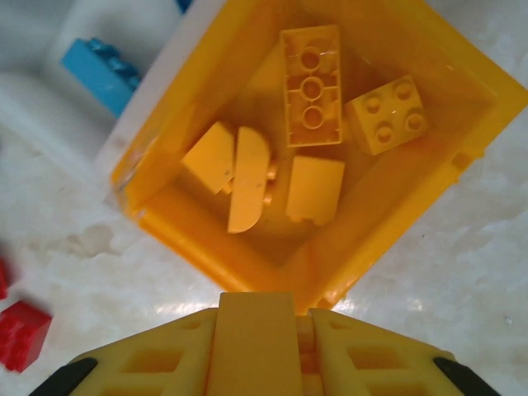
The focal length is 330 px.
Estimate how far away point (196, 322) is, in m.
0.08
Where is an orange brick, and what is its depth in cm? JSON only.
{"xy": [254, 346], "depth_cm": 7.1}
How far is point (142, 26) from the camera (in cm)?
20.6
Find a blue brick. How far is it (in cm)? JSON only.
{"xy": [99, 70], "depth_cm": 18.5}
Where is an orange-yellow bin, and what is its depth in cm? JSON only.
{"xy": [198, 252], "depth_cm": 19.4}
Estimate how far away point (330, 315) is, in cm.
8.3
